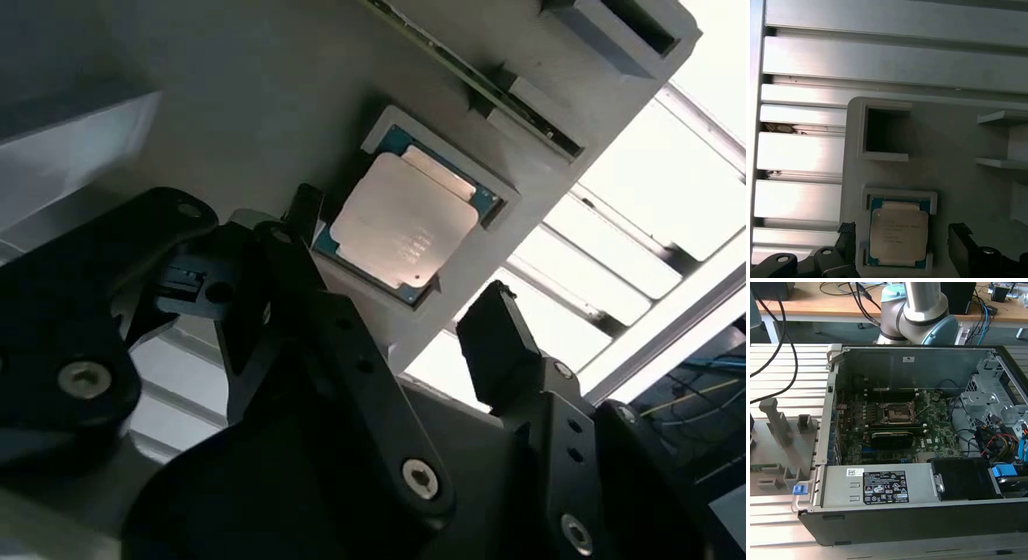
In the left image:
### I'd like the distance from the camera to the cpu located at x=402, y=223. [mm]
165 millimeters

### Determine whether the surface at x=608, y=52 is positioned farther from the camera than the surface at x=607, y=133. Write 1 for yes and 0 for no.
0

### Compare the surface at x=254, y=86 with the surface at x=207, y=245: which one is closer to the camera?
the surface at x=207, y=245

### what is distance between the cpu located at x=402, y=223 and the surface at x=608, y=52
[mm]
83 millimeters

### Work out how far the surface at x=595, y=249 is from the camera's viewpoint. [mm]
192 millimeters

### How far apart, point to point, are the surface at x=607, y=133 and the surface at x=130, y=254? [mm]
158 millimeters

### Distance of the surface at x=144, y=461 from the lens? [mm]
61 millimeters

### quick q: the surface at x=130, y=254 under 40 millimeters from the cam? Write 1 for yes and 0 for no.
0

